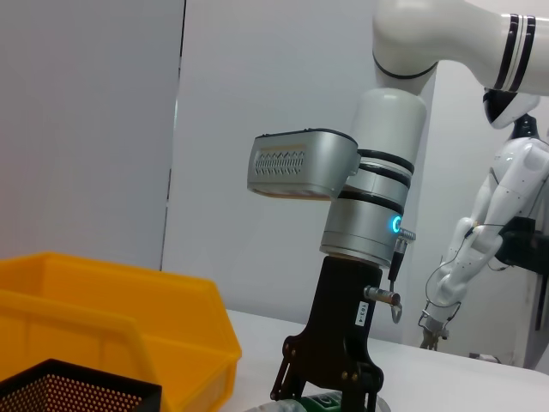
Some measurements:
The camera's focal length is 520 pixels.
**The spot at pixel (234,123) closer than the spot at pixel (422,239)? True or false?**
True.

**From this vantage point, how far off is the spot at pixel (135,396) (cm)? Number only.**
28

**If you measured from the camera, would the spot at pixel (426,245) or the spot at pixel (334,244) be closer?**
spot at pixel (334,244)

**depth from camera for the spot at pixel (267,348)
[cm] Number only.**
68

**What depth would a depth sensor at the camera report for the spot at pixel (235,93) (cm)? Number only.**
84

